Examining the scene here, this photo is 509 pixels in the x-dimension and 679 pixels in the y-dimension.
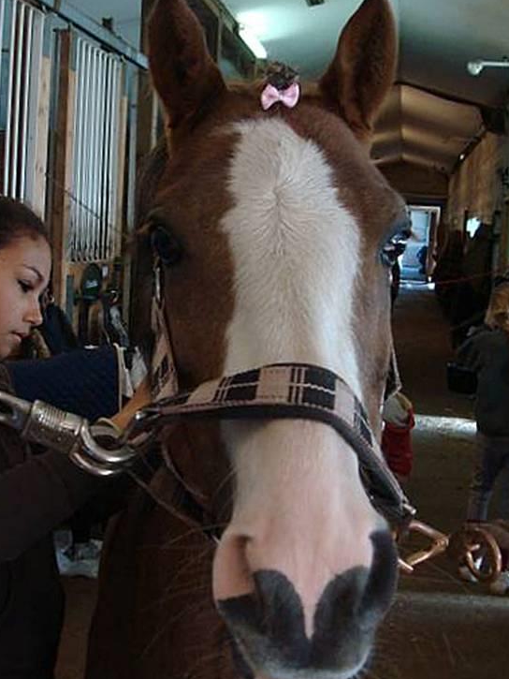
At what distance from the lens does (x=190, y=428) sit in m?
1.15

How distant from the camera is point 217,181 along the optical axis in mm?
1100

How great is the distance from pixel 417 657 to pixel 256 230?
228cm

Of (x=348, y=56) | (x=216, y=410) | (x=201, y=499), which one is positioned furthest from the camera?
(x=348, y=56)

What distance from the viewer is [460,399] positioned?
7.89 meters

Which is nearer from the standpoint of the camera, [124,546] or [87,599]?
[124,546]

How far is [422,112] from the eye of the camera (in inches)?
575

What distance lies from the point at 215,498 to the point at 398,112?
15196mm

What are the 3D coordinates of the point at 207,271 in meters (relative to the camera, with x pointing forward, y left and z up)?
(1.06, 0.06, 0.08)

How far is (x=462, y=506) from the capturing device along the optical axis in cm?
475

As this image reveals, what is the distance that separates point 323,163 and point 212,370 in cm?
30

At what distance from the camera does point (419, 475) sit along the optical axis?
17.5 ft

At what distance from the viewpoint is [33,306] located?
138cm

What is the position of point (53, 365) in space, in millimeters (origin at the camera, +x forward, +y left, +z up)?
(2066, 459, -60)

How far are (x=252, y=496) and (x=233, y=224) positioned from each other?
0.33m

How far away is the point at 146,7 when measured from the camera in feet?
16.6

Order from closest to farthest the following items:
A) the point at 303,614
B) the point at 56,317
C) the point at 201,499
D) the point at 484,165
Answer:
the point at 303,614 → the point at 201,499 → the point at 56,317 → the point at 484,165

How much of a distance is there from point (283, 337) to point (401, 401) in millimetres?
1246

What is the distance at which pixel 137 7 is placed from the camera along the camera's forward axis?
5.90 m

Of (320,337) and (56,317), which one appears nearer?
(320,337)

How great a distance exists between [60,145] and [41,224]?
2.43 meters

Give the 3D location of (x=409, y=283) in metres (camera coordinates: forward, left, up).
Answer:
(24.44, -4.21, 1.53)

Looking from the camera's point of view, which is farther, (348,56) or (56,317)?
(56,317)
